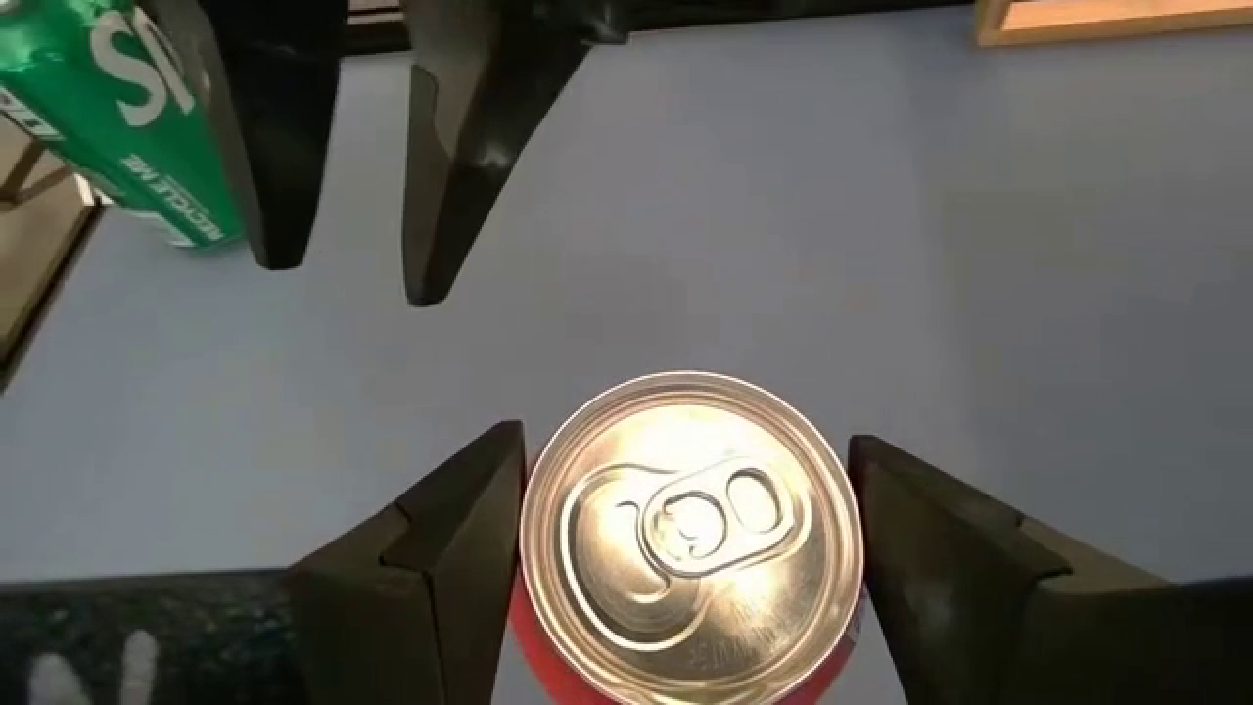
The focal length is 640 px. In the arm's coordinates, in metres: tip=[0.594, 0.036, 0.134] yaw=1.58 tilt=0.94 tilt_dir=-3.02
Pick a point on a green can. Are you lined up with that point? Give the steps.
Green can: pixel (98, 94)
Going straight down, the gripper lands at: (693, 463)
Gap right in the picture: about -0.216 m
Gap up in the picture: about 0.166 m
Picture right, in the arm's axes = (cos(yaw), sin(yaw)) = (cos(1.58), sin(1.58)) = (-0.009, 1.000)
Picture up, in the arm's axes = (-sin(yaw), cos(yaw)) = (-1.000, -0.009)
Move = gap right * picture right + gap up * picture up = -0.216 * (-0.009, 1.000) + 0.166 * (-1.000, -0.009) = (-0.164, -0.217) m
New position = tip + move = (0.594, 0.036) + (-0.164, -0.217) = (0.430, -0.181) m
Distance to move = sqrt((-0.164)^2 + (-0.217)^2) = 0.272 m
Lined up (within 0.02 m)? 0.272 >= 0.02, so no
